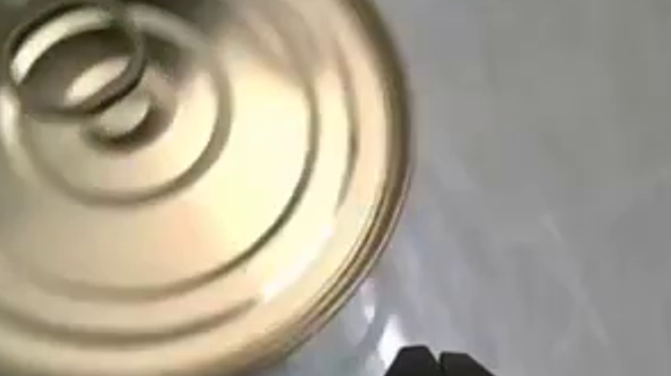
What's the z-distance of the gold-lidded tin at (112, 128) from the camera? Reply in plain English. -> Relative to the camera, the gold-lidded tin at (112, 128) sits at a depth of 4.5 inches.
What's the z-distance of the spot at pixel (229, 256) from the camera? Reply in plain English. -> Relative to the camera, the spot at pixel (229, 256) sits at a depth of 4.3 inches.
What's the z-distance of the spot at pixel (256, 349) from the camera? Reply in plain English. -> Relative to the camera, the spot at pixel (256, 349) sits at a depth of 4.1 inches.
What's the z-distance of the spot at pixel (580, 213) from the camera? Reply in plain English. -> Relative to the camera, the spot at pixel (580, 213) sits at a depth of 6.6 inches.
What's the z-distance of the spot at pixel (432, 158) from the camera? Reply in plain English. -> Relative to the camera, the spot at pixel (432, 158) sits at a depth of 6.6 inches.
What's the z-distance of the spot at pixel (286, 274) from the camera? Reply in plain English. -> Relative to the camera, the spot at pixel (286, 274) sits at a depth of 4.3 inches.
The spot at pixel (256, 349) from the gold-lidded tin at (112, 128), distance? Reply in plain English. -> The distance separating the spot at pixel (256, 349) and the gold-lidded tin at (112, 128) is roughly 1.6 inches.
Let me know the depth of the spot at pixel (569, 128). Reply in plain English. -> Seen from the camera, the spot at pixel (569, 128) lies at a depth of 7.0 inches.
